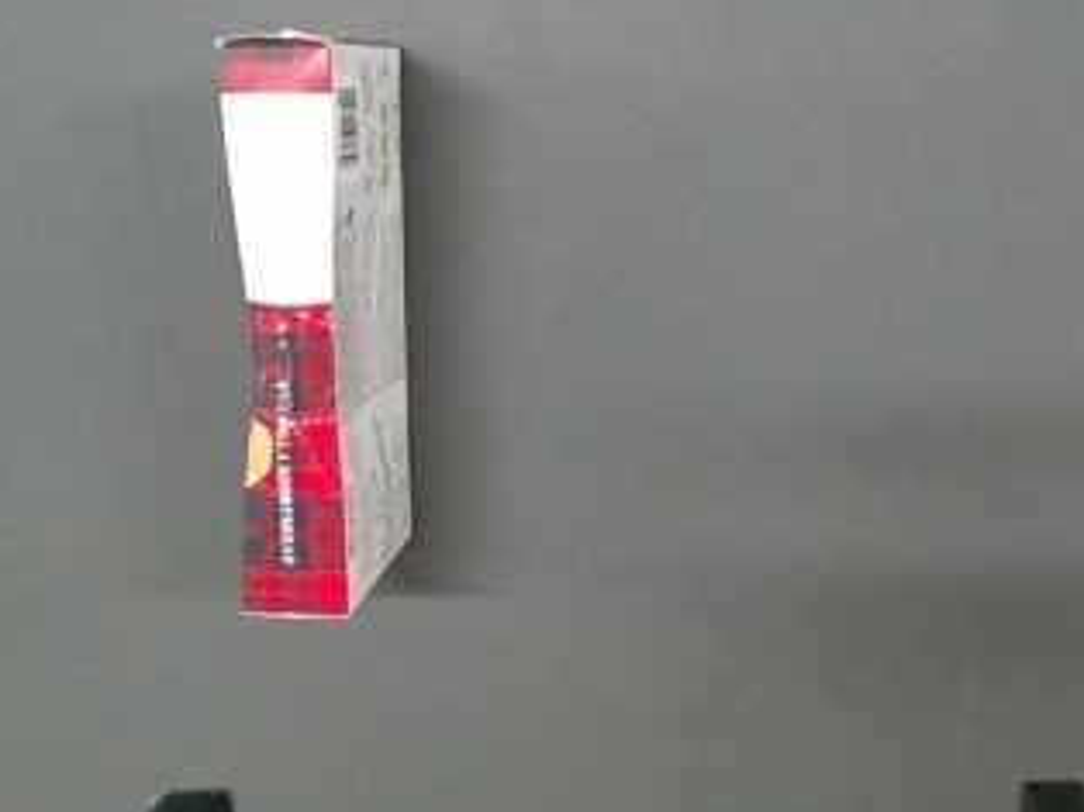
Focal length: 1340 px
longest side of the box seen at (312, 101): 20 cm.
